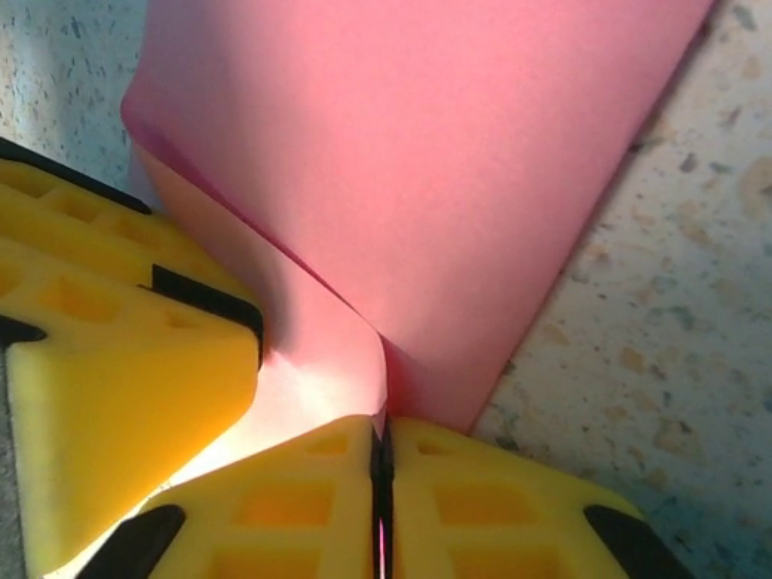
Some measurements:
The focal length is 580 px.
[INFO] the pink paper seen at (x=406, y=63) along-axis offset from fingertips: 1.0 cm
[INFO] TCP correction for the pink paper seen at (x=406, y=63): 0.3 cm right, 5.8 cm up
